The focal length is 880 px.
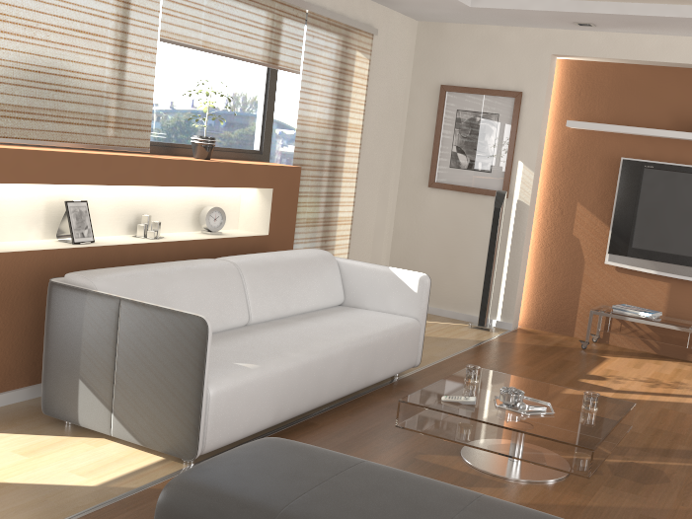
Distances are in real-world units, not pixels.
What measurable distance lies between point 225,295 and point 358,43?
9.57 ft

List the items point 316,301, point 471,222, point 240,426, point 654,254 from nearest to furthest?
1. point 240,426
2. point 316,301
3. point 654,254
4. point 471,222

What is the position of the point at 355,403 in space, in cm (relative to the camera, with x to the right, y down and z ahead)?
(6, 80, 483)

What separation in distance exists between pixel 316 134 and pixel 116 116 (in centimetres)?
200

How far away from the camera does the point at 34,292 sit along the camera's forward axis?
430cm

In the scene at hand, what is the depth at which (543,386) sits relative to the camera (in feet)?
14.5

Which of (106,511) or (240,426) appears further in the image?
(240,426)

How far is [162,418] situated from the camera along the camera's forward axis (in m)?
3.67

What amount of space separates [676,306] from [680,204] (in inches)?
32.7

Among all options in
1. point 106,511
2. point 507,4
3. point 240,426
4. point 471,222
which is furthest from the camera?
point 471,222

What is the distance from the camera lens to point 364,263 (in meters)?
5.65

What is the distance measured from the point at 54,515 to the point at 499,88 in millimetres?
5307

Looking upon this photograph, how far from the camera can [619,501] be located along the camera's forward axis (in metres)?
3.76

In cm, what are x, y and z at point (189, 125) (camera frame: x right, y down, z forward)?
(-98, -84, 562)

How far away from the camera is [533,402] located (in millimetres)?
4111

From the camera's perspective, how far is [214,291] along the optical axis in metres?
4.55

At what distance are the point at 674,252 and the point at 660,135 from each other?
0.93 metres

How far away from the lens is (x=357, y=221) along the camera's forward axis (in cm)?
726

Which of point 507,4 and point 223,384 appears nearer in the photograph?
point 223,384

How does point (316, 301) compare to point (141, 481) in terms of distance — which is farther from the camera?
point (316, 301)

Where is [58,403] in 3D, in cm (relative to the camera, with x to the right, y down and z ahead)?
(-127, 64, 395)

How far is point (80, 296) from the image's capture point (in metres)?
3.85

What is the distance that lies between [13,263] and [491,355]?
3.45m
